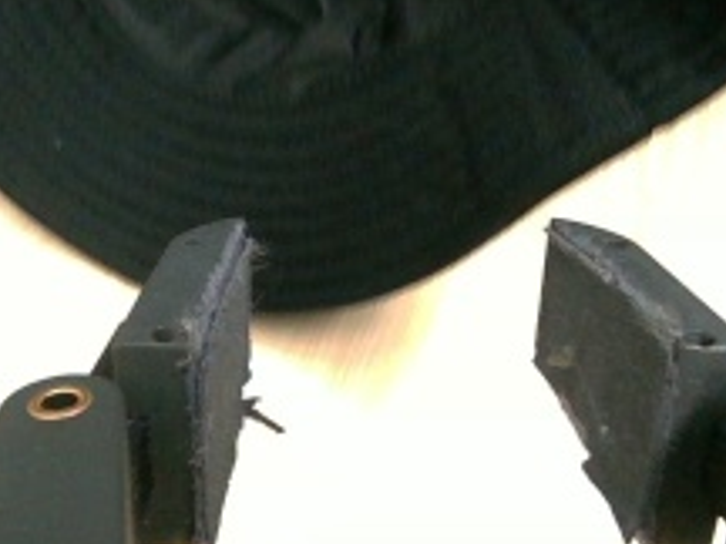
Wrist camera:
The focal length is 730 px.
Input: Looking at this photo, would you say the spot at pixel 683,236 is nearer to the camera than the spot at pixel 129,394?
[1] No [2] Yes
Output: [1]
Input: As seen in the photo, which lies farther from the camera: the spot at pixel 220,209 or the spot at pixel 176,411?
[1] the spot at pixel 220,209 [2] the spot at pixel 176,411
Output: [1]
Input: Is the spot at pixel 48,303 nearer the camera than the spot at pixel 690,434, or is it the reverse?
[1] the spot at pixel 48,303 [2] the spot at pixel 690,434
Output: [2]
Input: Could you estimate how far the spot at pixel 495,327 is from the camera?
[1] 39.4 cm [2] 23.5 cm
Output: [2]
